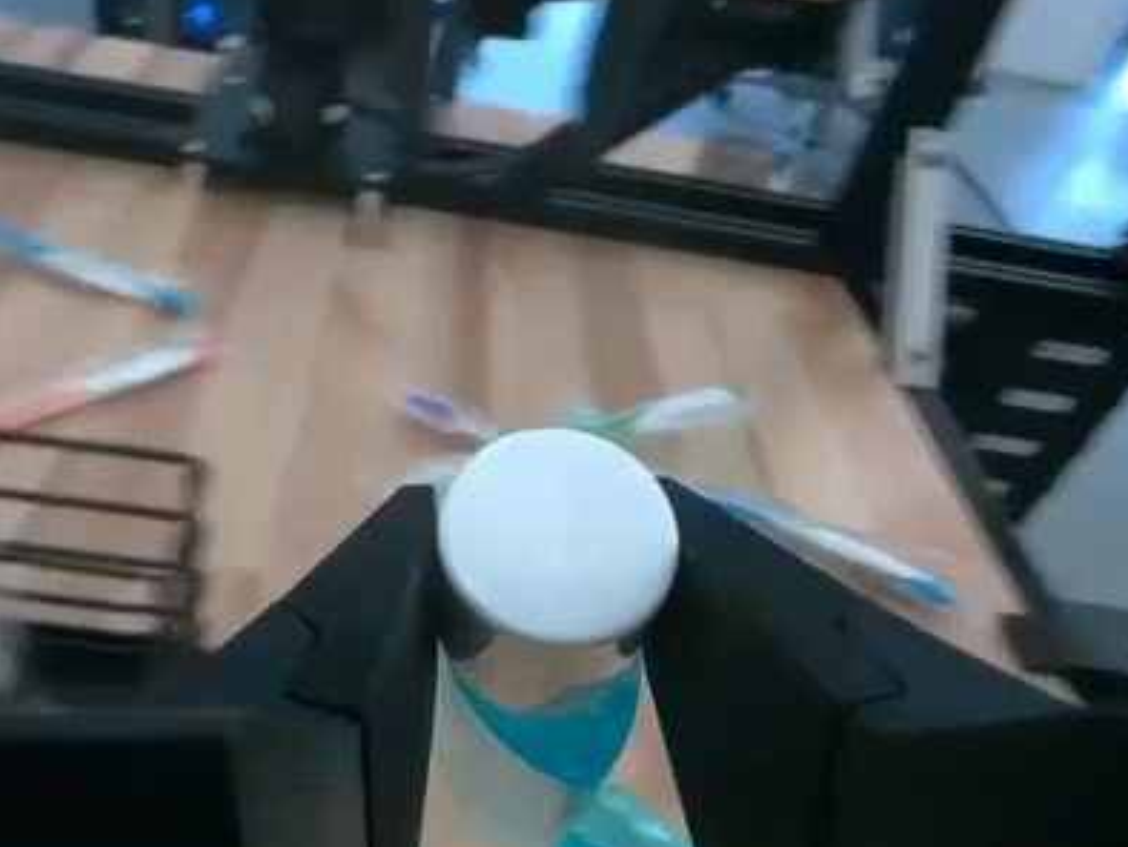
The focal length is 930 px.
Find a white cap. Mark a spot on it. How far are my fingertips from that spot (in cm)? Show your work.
Where the fingertips would meet: at (544, 519), depth ≈ 11.0 cm
White cap: at (556, 519), depth ≈ 8.9 cm
Forward = object depth − fingertip depth = 8.9 − 11.0 = -2.1 cm
Right of the fingertips ≈ -0.1 cm
Down from the fingertips ≈ -0.4 cm
Total distance = √(forward² + right² + down²) = √((-2.1)² + (-0.1)² + (-0.4)²) = 2.1 cm
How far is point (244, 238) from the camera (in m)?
0.522
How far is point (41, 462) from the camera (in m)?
0.370
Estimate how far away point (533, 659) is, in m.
0.086
